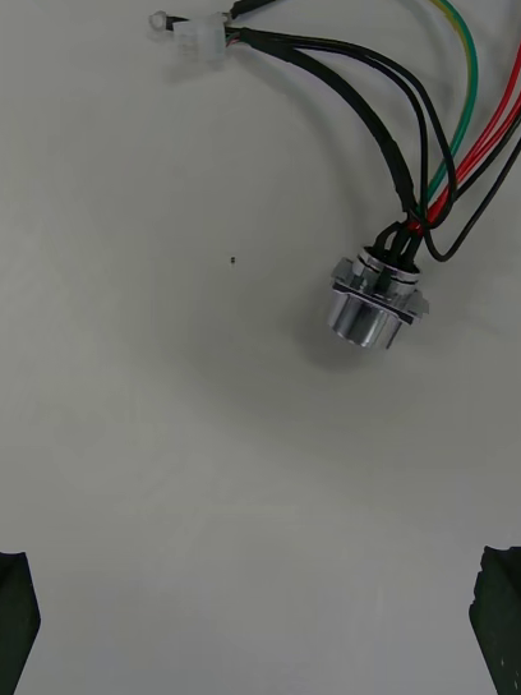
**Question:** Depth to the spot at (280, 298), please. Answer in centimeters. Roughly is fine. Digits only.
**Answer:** 20

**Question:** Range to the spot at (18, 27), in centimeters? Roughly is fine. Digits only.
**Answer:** 24

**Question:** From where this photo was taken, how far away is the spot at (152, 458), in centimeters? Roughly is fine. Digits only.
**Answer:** 22

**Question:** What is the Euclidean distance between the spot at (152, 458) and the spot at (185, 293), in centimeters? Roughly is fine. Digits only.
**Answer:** 7

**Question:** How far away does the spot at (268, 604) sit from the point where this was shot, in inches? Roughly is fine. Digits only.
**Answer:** 8

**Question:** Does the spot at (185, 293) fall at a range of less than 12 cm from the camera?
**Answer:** nope

